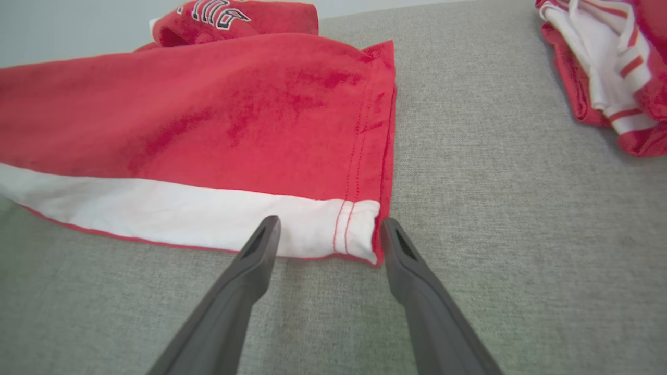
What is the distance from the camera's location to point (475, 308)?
9.8cm

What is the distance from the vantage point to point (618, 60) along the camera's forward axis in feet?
0.40

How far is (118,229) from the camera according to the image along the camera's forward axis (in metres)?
0.14

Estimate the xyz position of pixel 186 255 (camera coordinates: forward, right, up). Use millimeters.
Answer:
(132, -76, -35)

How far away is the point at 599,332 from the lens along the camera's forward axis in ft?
0.28

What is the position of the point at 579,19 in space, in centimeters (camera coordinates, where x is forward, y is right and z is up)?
(16.0, 16.2, 11.2)

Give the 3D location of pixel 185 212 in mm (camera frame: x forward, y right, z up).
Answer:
(136, -79, -13)

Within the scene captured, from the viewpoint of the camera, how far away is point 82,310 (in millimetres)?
130

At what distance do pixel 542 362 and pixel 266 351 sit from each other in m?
0.10

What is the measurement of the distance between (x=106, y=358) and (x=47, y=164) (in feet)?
0.39

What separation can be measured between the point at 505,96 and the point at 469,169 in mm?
63

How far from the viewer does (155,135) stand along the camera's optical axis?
14.3 cm

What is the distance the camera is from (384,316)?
0.10 m

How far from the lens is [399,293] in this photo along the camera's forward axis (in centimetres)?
8.3

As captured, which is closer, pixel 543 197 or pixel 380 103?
pixel 543 197

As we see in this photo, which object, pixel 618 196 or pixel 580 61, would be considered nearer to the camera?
pixel 618 196

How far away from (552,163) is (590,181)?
0.02 meters

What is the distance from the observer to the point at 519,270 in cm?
10.2

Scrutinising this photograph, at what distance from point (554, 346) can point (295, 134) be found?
0.14m

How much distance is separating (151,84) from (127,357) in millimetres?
147

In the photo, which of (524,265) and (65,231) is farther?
(65,231)
